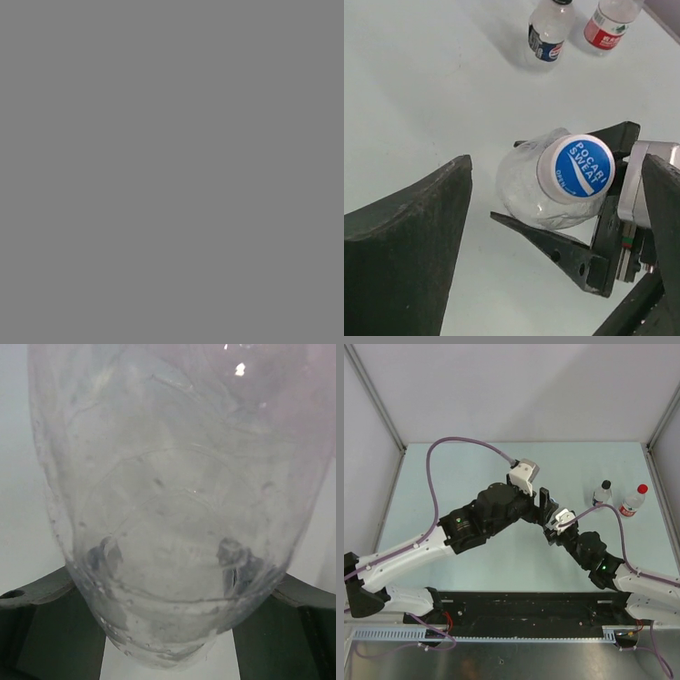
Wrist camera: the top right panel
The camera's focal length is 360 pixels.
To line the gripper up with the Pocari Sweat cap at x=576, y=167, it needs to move 0.4 inches right.
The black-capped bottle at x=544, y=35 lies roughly 14.4 inches from the fingertips.
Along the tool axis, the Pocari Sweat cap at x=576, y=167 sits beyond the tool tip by 0.3 inches.
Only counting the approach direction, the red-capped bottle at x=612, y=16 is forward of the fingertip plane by 15.0 inches.
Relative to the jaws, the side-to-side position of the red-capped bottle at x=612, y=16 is 3.1 inches right.
